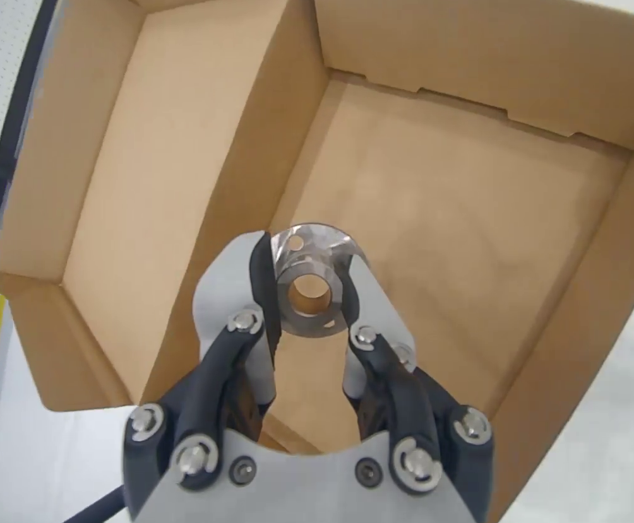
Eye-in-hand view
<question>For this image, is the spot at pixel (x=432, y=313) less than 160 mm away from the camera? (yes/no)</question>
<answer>No</answer>
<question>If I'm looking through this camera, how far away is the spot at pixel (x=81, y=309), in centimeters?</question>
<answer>26</answer>
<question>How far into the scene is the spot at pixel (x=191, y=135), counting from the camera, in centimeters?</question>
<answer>21</answer>
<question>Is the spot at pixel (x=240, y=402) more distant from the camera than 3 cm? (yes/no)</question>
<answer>Yes</answer>
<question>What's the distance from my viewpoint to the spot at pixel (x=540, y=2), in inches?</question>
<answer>5</answer>
